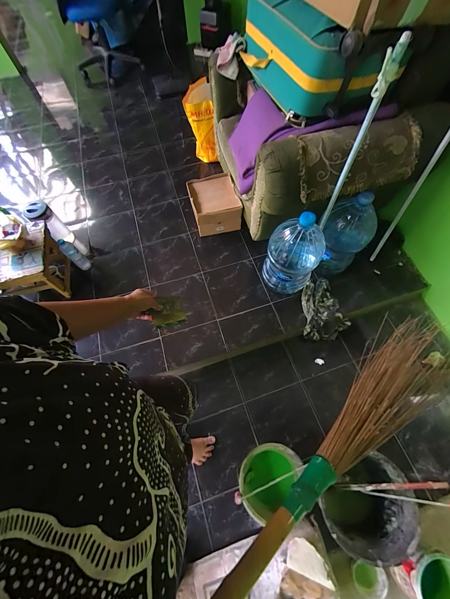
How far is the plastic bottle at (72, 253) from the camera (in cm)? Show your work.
Opposite edges: (59, 239), (89, 269)
Actual size ≈ 23.6 cm
Size in the image = sqrt((89 - 59)^2 + (269 - 239)^2) = 42 px
Focal length ≈ 240 px
Depth = focal length * actual size / size in the image = 240 * 23.6 / 42 = 134.9 cm
